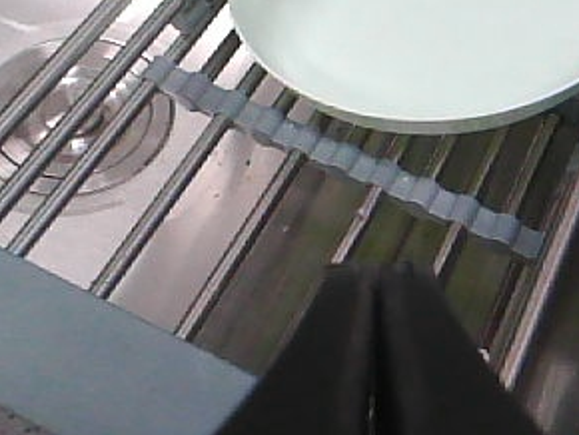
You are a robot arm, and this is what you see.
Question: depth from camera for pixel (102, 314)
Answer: roughly 26.5 centimeters

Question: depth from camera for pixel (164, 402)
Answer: roughly 25.5 centimeters

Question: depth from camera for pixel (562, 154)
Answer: roughly 37.7 centimeters

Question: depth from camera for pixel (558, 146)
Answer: roughly 37.8 centimeters

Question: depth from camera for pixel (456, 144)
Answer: roughly 41.2 centimeters

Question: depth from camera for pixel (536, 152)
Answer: roughly 37.7 centimeters

